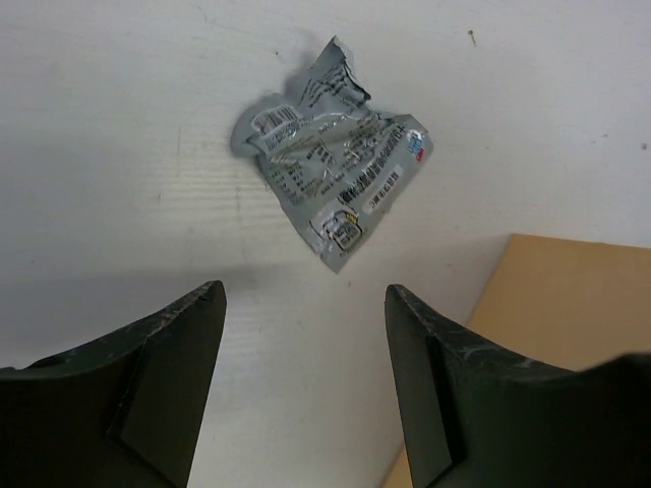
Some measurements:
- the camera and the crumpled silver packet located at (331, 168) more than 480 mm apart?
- No.
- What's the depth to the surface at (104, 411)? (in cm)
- Roughly 6.8 cm.
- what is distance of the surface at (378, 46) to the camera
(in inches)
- Roughly 8.2 in.
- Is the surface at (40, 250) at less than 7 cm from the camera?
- No.
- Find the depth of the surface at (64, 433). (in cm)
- Roughly 5.9 cm.
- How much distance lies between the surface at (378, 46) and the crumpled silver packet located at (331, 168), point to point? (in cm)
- Roughly 7.4 cm.
